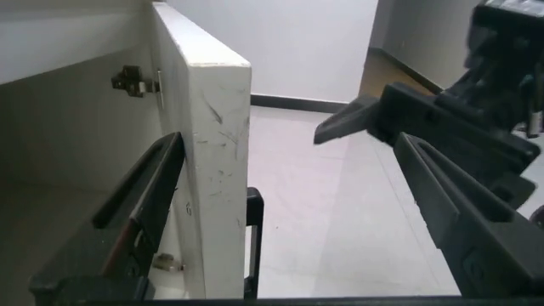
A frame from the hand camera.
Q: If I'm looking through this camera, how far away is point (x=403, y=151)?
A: 0.12 m
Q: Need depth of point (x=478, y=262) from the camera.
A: 0.08 m
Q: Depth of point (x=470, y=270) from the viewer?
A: 0.08 m
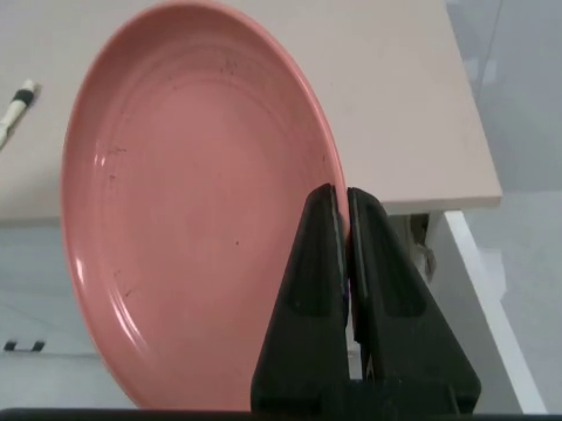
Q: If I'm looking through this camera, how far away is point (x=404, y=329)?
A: 0.08 m
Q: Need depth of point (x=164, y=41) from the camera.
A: 0.16 m
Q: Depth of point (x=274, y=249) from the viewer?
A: 0.15 m
